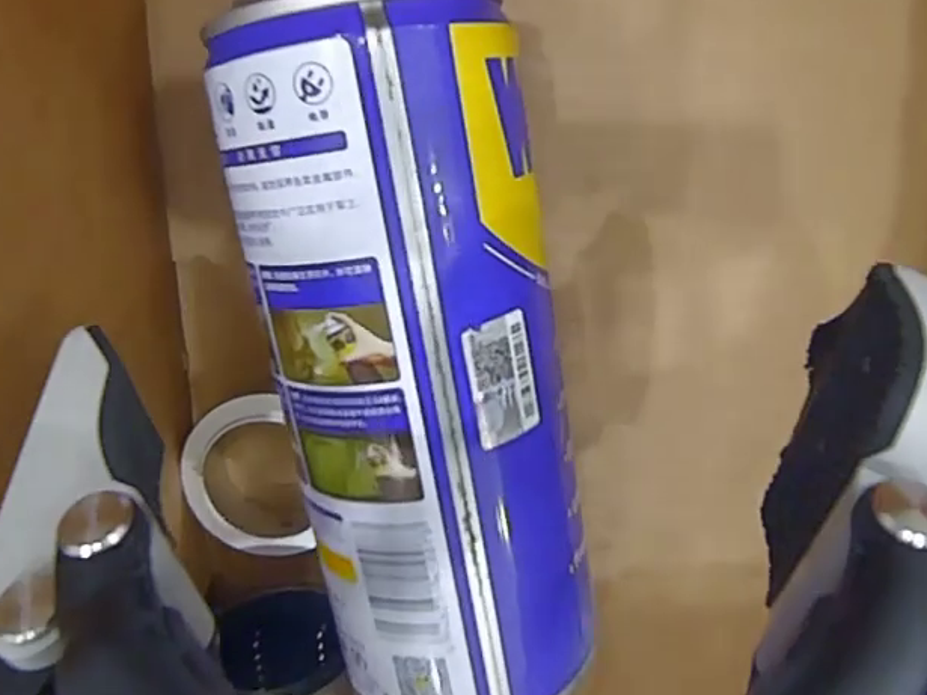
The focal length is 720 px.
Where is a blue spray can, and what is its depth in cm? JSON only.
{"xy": [412, 273], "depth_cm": 13.4}
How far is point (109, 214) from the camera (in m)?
0.164
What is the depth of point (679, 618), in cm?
22.5
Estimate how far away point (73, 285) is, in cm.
14.9
